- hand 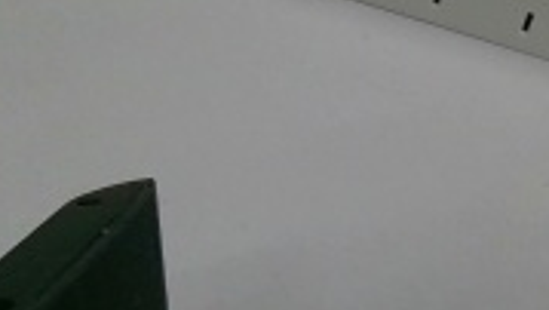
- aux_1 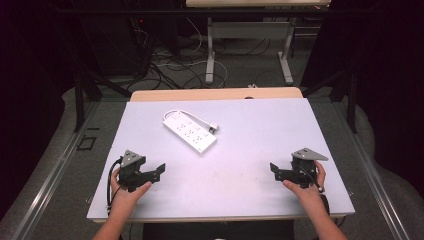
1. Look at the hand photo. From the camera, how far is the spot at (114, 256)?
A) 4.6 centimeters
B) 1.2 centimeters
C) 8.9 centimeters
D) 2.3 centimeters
C
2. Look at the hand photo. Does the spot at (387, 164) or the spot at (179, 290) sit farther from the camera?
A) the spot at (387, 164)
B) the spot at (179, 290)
A
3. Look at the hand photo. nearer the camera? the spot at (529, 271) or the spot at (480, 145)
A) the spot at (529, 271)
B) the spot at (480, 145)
A
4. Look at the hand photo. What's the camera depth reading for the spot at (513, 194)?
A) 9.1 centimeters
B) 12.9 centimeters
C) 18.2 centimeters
C
